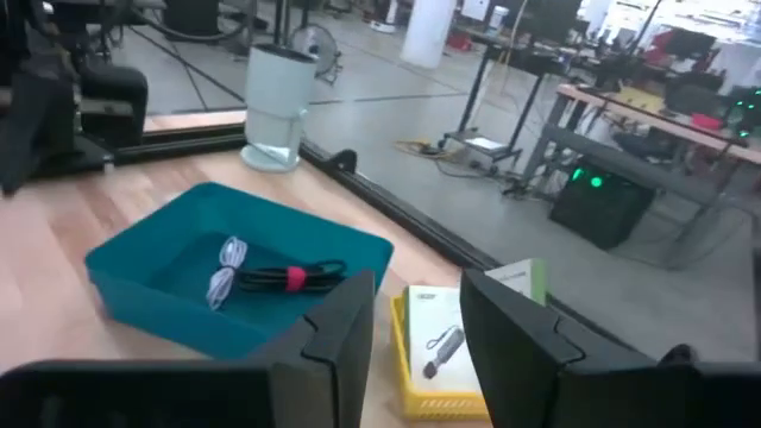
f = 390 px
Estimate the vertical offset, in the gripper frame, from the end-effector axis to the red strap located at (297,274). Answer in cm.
Down: 15.5 cm
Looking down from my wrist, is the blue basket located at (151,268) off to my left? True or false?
True
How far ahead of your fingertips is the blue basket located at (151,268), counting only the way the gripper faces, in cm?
27.4 cm
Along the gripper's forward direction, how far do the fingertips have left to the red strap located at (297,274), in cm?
28.6 cm
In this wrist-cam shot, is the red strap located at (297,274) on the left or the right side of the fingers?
Left
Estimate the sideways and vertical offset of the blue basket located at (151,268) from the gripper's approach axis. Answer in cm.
Left: 26.0 cm and down: 14.2 cm
